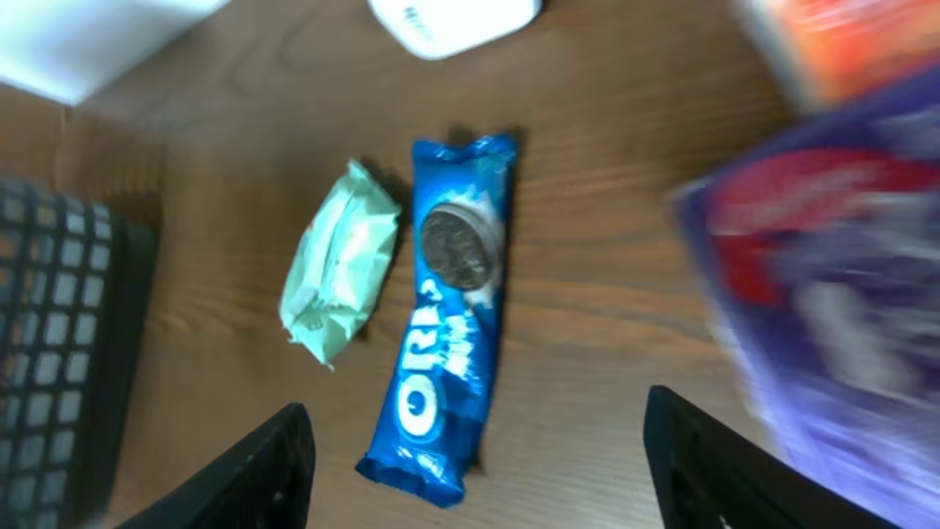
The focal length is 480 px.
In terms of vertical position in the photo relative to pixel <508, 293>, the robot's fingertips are further down.
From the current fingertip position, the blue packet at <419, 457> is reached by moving 0.024 m to the left, 0.116 m down and 0.103 m forward.
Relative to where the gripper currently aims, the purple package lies 0.101 m to the right and 0.025 m up.
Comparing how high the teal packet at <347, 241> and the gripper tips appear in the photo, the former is higher.
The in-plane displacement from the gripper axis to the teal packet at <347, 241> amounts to 0.071 m to the left and 0.035 m down.
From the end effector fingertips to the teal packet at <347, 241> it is 0.205 m.
